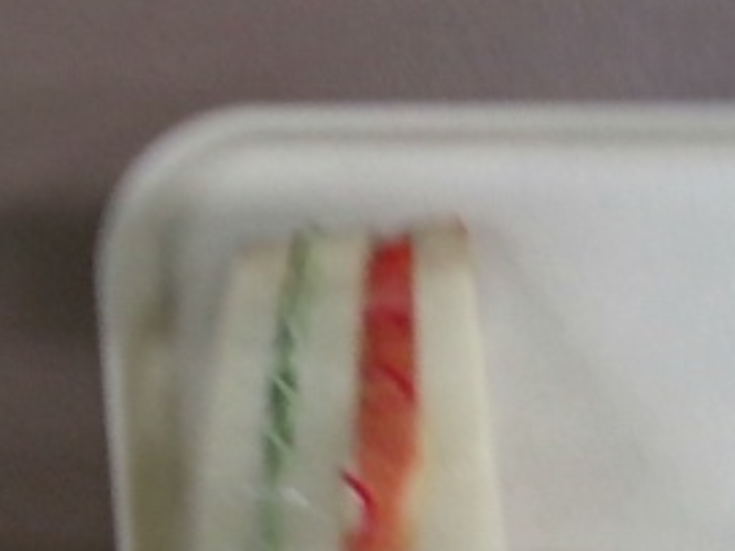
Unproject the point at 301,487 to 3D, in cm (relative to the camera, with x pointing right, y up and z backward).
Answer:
(-1.1, -3.7, -18.0)

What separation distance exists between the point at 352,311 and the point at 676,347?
0.067 metres

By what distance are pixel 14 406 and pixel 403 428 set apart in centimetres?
9.3

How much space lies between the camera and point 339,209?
21.3 centimetres

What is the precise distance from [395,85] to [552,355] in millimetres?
63

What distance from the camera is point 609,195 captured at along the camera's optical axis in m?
0.209

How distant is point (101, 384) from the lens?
0.741 feet

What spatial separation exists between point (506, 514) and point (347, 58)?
100 mm

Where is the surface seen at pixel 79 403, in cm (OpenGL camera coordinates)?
(-6.2, -2.8, -22.7)

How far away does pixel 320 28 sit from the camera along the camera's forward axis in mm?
211

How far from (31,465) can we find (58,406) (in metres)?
0.015

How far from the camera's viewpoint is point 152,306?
0.710 ft

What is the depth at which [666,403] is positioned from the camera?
21.4 cm

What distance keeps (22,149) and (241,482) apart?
0.087 metres

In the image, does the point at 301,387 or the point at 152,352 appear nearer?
the point at 301,387

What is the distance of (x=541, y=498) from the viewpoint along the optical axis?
0.219 metres

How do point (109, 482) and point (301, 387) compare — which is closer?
point (301, 387)

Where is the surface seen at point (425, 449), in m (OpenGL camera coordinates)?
(0.010, -0.031, -0.184)

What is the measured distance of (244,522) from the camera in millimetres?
177

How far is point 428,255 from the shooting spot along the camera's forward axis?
209 mm
